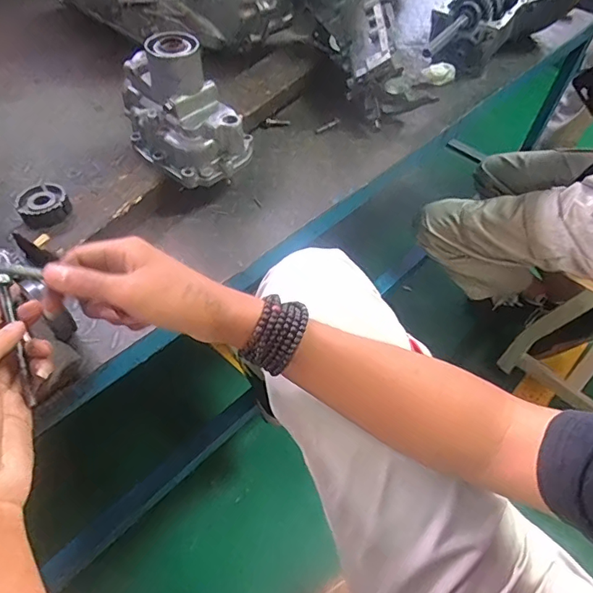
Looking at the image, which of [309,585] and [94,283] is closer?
[94,283]

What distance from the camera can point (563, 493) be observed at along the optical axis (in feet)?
1.09

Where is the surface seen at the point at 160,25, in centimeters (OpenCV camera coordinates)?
(-24.8, -49.7, 87.1)

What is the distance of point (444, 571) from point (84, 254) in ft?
1.35

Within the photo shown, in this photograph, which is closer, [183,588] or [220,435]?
[183,588]

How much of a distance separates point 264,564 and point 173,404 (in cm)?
40.8

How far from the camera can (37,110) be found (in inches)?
31.02

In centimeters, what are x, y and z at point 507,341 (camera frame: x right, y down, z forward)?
(63.1, 13.6, 142.5)

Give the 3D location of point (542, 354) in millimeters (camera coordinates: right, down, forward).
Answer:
(642, 151, 1241)

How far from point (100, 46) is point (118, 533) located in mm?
936

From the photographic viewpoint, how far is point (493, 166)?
119.6 cm

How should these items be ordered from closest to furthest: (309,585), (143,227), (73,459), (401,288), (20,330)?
(20,330)
(143,227)
(73,459)
(309,585)
(401,288)

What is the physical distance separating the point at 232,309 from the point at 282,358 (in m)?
0.06

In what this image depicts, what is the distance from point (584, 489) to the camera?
31.8 cm

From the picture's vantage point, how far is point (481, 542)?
1.402 ft

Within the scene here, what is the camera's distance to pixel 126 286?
0.35 metres

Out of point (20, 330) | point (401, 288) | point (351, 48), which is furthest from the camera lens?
point (401, 288)

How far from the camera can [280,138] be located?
771 mm

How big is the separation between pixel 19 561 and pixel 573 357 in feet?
4.25

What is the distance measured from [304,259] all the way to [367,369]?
159 millimetres

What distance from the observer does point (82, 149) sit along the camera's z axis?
732mm

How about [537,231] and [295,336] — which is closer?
[295,336]

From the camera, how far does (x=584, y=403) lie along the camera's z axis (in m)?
1.14
